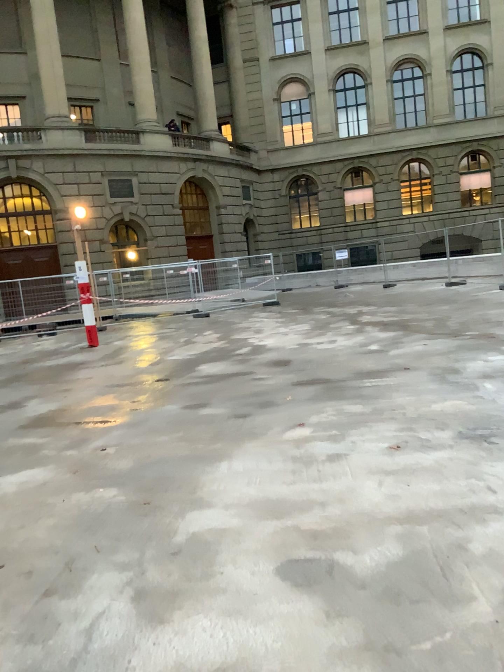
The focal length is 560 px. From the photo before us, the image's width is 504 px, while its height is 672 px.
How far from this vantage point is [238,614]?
2070 millimetres

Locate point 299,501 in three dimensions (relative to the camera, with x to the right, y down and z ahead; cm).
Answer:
(26, 92, 298)

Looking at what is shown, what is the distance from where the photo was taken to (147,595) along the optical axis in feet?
7.38

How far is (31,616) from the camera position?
220 centimetres

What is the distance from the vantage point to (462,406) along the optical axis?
4492mm

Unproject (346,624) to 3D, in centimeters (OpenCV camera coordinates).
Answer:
(33, 103, 194)

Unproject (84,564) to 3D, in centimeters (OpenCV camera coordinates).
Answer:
(-76, 107, 255)

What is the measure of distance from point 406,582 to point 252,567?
2.09ft

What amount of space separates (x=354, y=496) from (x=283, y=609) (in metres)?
1.01

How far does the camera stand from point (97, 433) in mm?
4820

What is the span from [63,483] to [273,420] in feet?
5.87

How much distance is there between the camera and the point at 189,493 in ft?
10.6

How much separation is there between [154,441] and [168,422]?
52 centimetres

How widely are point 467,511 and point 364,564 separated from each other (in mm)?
665

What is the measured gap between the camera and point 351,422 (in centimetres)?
440

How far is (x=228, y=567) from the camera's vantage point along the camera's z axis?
2.39m

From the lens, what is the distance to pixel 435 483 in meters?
3.02
